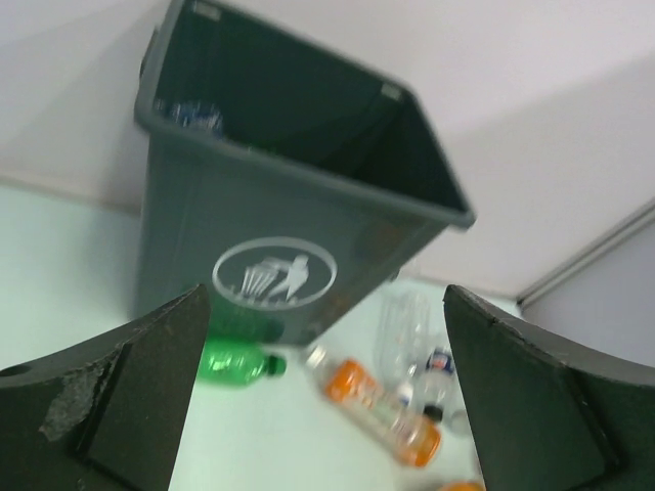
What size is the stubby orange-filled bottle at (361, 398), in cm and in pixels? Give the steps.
Real span ≈ 21.9 cm
Edge pixels: (307, 354), (433, 455)
Apparent span = √((433 − 307)² + (455 − 354)²) = 161 px
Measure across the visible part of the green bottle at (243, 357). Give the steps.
Real span ≈ 5.4 cm
Edge pixels: (239, 384), (246, 342)
Apparent span = √((246 − 239)² + (384 − 342)²) = 43 px
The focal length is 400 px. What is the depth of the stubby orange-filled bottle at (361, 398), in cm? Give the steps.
Distance from the camera = focal length × real span / apparent span = 400 × 21.9 / 161 = 54.4 cm
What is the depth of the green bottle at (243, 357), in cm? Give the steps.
Distance from the camera = focal length × real span / apparent span = 400 × 5.4 / 43 = 50.2 cm
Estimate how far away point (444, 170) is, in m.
0.446
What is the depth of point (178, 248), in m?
0.374
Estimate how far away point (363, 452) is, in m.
0.554
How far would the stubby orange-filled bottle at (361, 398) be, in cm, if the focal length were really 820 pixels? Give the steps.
Distance from the camera = focal length × real span / apparent span = 820 × 21.9 / 161 = 111.5 cm
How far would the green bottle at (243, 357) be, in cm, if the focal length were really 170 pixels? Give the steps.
Distance from the camera = focal length × real span / apparent span = 170 × 5.4 / 43 = 21.3 cm
